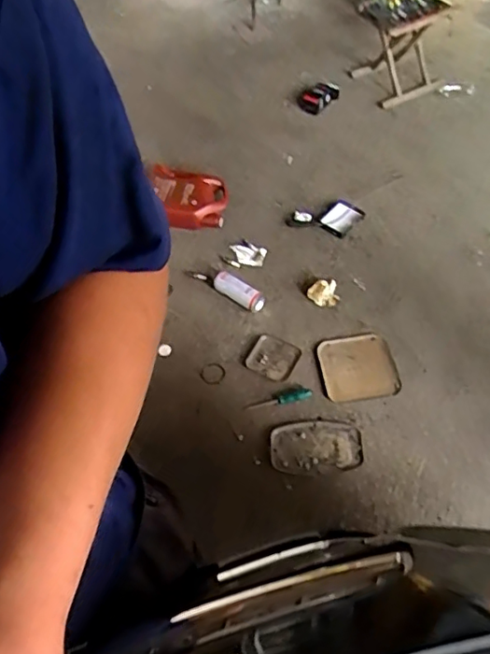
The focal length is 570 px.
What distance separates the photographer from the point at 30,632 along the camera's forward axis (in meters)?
0.227

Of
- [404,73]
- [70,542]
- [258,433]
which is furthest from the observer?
[404,73]

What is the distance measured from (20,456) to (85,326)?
7.8 centimetres

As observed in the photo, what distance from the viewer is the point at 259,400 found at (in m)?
1.604

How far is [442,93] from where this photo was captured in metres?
2.166

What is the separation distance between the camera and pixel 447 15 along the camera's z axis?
1815 millimetres

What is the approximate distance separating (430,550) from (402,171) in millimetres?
1503

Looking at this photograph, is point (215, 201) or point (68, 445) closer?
point (68, 445)

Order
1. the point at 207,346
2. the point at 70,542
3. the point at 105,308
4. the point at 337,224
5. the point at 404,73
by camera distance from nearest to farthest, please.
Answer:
the point at 70,542 → the point at 105,308 → the point at 207,346 → the point at 337,224 → the point at 404,73

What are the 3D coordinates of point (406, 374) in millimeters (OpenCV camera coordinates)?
(467, 137, 1631)

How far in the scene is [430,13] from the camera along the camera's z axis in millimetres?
1852

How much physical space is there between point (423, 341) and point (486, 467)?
15.69 inches

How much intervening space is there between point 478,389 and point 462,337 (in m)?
0.152

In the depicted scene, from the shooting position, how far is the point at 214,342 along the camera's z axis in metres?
1.734

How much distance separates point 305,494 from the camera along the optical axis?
146.8cm

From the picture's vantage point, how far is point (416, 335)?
1.677 meters

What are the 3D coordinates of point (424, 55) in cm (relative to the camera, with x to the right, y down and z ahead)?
(64.0, -96.5, 206.5)

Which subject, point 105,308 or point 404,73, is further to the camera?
point 404,73

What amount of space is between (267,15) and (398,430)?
1971 mm

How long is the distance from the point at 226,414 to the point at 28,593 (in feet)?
4.538

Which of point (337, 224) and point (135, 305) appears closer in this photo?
point (135, 305)

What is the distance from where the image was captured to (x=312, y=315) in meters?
1.762

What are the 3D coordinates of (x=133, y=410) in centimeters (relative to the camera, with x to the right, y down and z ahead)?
(-6.3, 4.7, 32.0)
